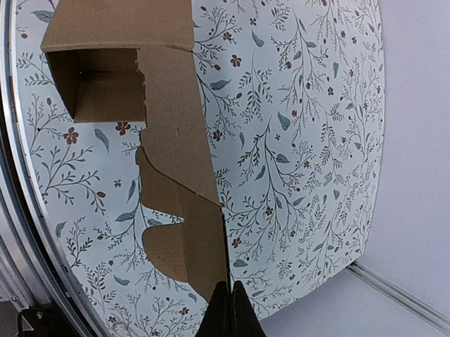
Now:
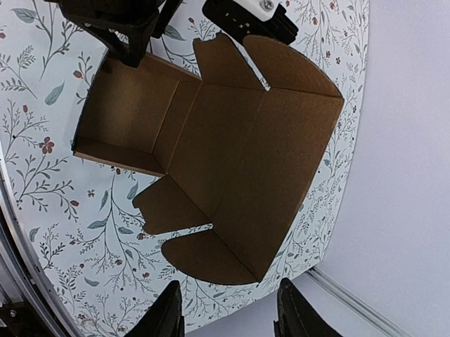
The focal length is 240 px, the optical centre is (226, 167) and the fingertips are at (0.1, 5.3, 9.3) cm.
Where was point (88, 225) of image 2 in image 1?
[116, 217]
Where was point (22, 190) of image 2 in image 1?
[47, 183]
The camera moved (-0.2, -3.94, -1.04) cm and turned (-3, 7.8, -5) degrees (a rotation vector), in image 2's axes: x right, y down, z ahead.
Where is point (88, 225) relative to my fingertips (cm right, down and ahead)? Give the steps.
Match in image 1: (116, 217)
Lens distortion: too large to triangulate
Depth by eye ≈ 27.3 cm
Right of the camera ≈ -18.0 cm
Down from the camera ≈ 7.6 cm
Offset = (right, down, depth) − fingertips = (-18.0, 7.6, 27.3) − (0.1, 5.3, 9.3) = (-18.1, 2.3, 18.0) cm
If I closed now, would that point be between the fingertips? no
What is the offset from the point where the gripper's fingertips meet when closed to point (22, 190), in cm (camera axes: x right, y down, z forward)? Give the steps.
Match in image 1: (47, 183)
Lens distortion: too large to triangulate
Depth by eye ≈ 21.0 cm
Right of the camera ≈ -24.0 cm
Down from the camera ≈ 2.8 cm
Offset = (right, down, depth) − fingertips = (-24.0, 2.8, 21.0) − (0.1, 5.3, 9.3) = (-24.1, -2.5, 11.7) cm
If I closed now, would that point be between the fingertips? no
